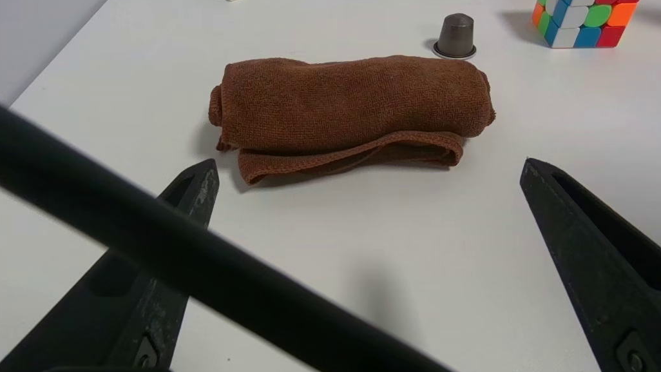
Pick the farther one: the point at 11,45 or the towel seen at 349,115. The point at 11,45.
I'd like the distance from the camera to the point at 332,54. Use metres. Approximately 0.353 metres.
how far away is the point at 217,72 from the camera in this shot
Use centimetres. Approximately 34.0 centimetres.
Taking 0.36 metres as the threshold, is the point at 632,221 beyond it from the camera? No.
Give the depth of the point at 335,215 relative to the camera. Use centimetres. Approximately 22.7 centimetres.
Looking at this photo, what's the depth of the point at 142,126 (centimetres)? Approximately 29.1 centimetres.
